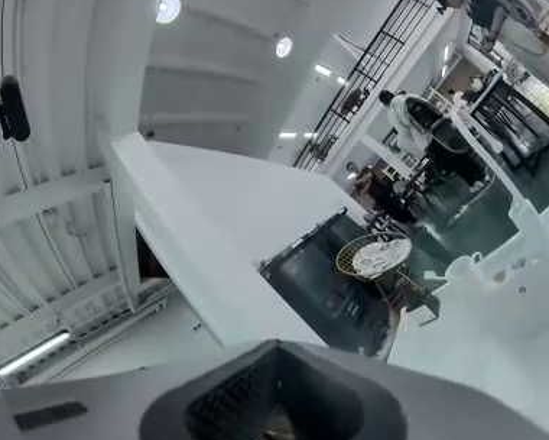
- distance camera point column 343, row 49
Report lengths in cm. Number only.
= 569.7
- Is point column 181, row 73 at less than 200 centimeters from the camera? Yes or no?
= no
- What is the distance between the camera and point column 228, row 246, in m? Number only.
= 1.090
